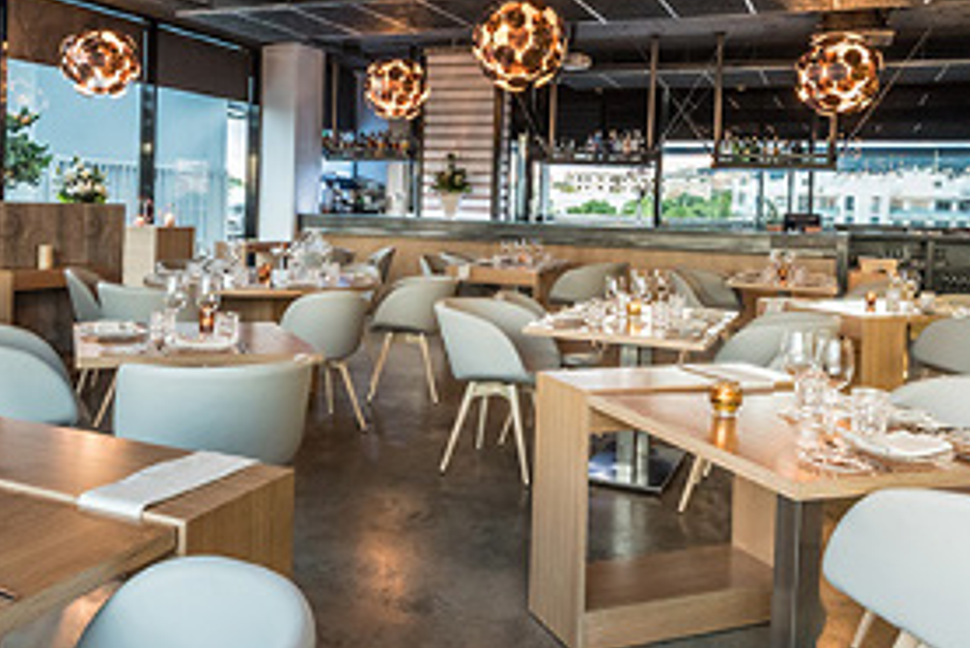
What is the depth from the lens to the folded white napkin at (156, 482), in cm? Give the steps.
Edge pixels: (76, 505), (258, 461)
Actual span across the line of sight ≈ 38.0 cm
Apparent span = √((258 - 76)² + (505 - 461)²) = 187 px
Focal length ≈ 960 px
Depth = focal length · actual span / apparent span = 960 · 38.0 / 187 = 195.1 cm
